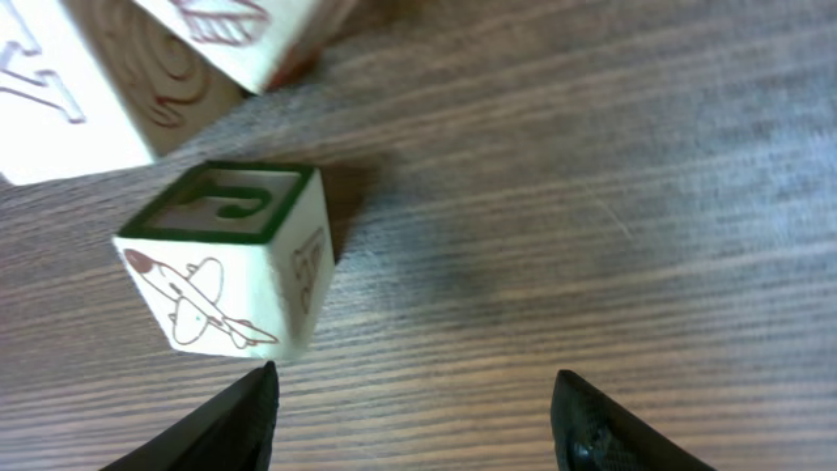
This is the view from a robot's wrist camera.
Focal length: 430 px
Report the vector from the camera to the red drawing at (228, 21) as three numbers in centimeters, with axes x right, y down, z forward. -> -2.2, -2.5, 4.9
